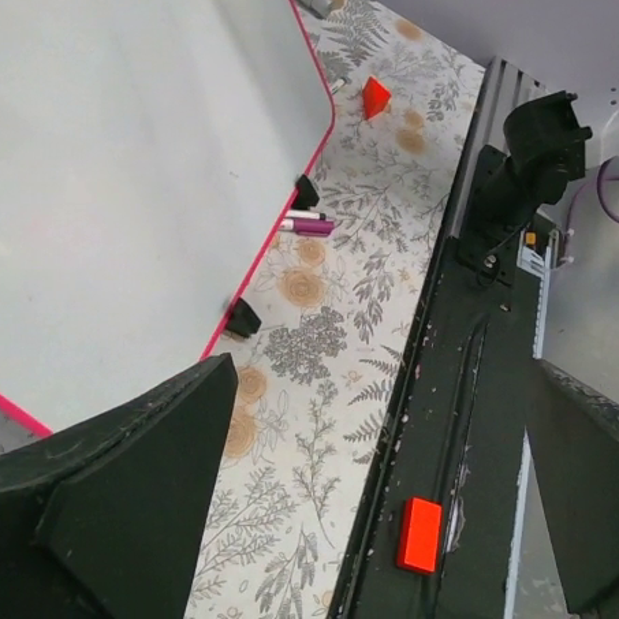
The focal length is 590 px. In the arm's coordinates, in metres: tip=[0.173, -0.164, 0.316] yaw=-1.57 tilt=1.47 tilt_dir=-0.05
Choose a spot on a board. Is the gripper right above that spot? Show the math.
Board: pixel (7, 168)
Spot straight below the gripper: (187, 562)
Gap right in the picture ≈ -0.140 m
Gap up in the picture ≈ 0.149 m
Picture right, in the arm's axes = (cos(yaw), sin(yaw)) = (cos(-1.57), sin(-1.57)) = (0.001, -1.000)
Picture up, in the arm's axes = (-sin(yaw), cos(yaw)) = (1.000, 0.001)
Move = gap right * picture right + gap up * picture up = -0.140 * (0.001, -1.000) + 0.149 * (1.000, 0.001) = (0.149, 0.140) m
Goal = tip + move = (0.173, -0.164) + (0.149, 0.140) = (0.322, -0.024) m
Length of the move = sqrt(0.149^2 + 0.140^2) = 0.204 m
Lined up (within 0.02 m)? 0.204 >= 0.02, so no
